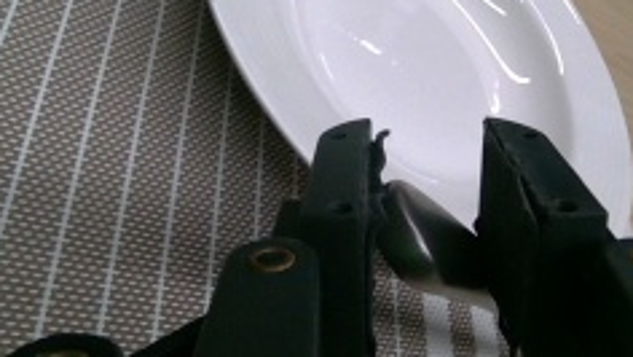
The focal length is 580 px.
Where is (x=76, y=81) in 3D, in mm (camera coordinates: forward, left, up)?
(166, 65, 27)

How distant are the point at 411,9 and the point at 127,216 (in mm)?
160

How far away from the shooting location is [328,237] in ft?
0.252

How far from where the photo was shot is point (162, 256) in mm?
159

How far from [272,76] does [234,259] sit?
0.095 metres

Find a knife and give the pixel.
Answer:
[422, 237]

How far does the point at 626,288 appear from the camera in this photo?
0.207 feet

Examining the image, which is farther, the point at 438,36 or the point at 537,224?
the point at 438,36

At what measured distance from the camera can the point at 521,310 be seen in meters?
0.080

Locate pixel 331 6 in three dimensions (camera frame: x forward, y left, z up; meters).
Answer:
(0.229, -0.006, 0.069)

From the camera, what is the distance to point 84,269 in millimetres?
148

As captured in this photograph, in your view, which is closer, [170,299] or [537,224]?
[537,224]

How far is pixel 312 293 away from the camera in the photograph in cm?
6.6

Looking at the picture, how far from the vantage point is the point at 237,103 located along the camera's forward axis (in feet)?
0.630

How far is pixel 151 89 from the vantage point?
177mm

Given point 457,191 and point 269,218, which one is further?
point 457,191

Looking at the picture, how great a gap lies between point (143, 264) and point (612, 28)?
37.4cm
